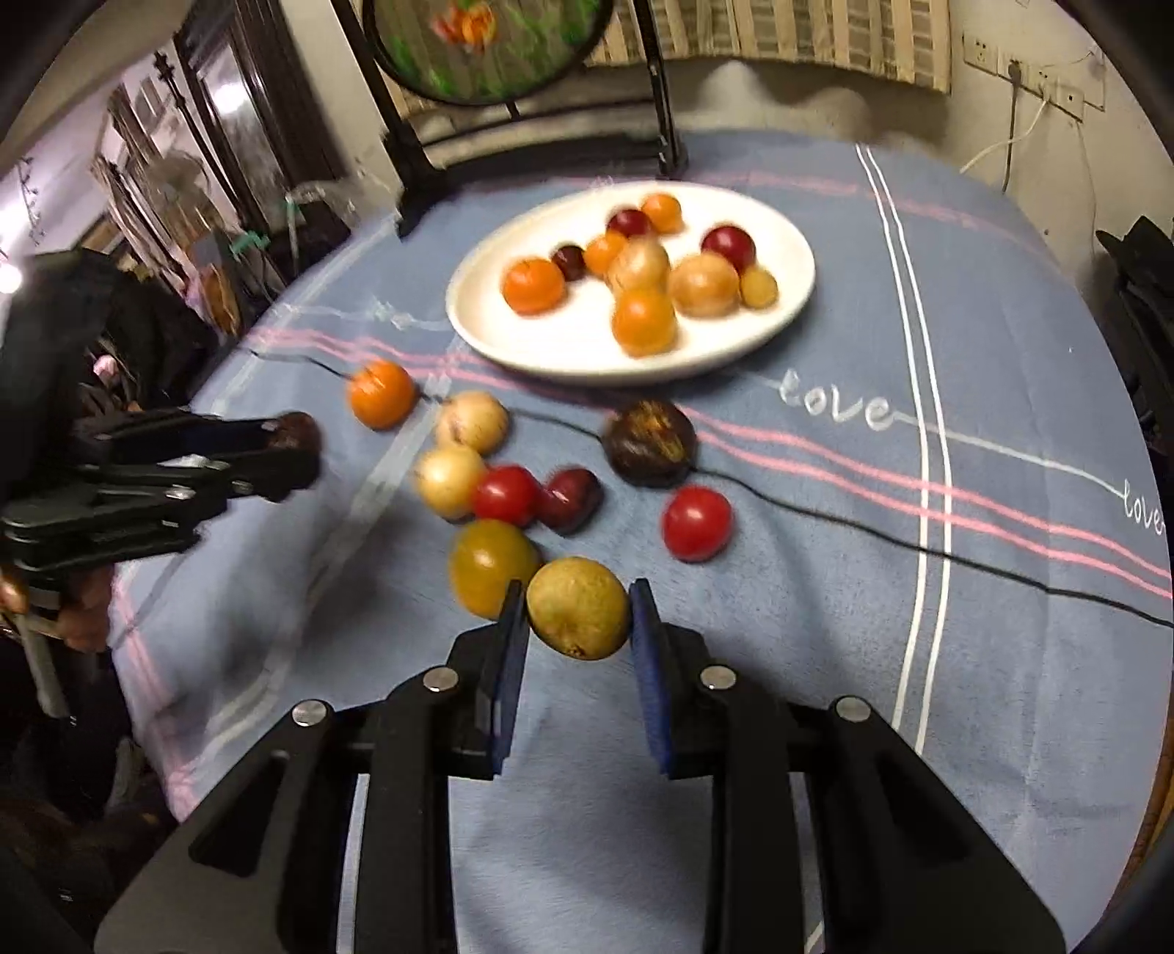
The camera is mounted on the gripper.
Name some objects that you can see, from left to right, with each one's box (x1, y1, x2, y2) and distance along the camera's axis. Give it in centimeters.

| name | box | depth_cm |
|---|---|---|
| black metal stand | [332, 0, 687, 237] | 49.2 |
| pale yellow fruit | [414, 445, 486, 521] | 21.0 |
| pale yellow fruit | [435, 391, 509, 455] | 23.5 |
| white oval plate | [446, 181, 815, 386] | 27.8 |
| red tomato | [473, 465, 542, 528] | 20.6 |
| pale yellow fruit | [526, 557, 630, 660] | 10.4 |
| pale yellow fruit | [606, 237, 670, 296] | 25.9 |
| red tomato | [661, 486, 733, 562] | 17.7 |

